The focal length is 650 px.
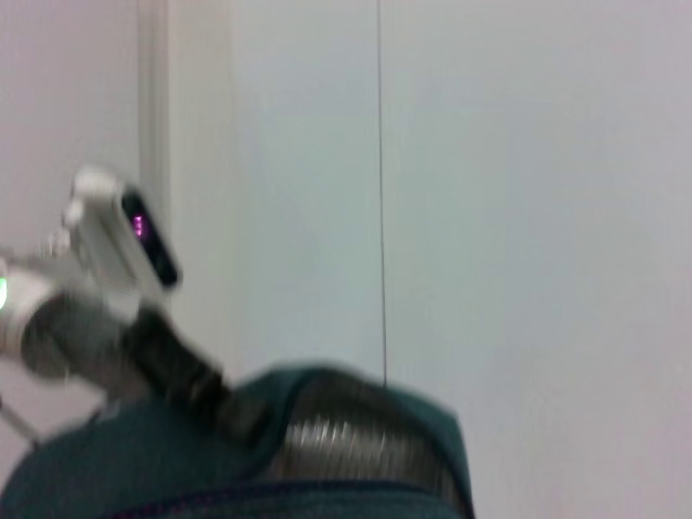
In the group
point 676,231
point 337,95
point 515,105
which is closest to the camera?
point 676,231

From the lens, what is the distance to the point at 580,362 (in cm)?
47.9

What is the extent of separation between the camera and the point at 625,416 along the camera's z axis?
45.1cm

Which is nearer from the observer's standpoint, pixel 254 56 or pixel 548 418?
pixel 548 418

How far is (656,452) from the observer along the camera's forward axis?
434mm

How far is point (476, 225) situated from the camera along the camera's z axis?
562mm

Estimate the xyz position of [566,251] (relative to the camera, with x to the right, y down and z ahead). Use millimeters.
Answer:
(157, -8, 485)

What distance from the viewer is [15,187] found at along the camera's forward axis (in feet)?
4.285

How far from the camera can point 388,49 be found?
0.668 metres

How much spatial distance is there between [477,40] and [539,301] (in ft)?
0.745

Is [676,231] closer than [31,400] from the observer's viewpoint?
Yes

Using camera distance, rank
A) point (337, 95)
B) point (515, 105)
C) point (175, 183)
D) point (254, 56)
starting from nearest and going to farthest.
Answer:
point (515, 105), point (337, 95), point (254, 56), point (175, 183)

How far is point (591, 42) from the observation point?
0.463 m

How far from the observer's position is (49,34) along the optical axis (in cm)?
131.9

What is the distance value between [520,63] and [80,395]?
1150 millimetres

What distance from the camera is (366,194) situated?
0.708 meters

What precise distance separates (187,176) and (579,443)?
91.9cm

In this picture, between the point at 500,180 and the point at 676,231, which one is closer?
the point at 676,231

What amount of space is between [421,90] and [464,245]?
0.528ft

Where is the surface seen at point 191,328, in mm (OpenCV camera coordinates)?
(-298, 121, 1208)

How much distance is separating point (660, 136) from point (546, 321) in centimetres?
15.7

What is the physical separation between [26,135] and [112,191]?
3.361 feet

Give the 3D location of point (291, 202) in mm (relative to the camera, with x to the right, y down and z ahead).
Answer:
(-81, -78, 852)
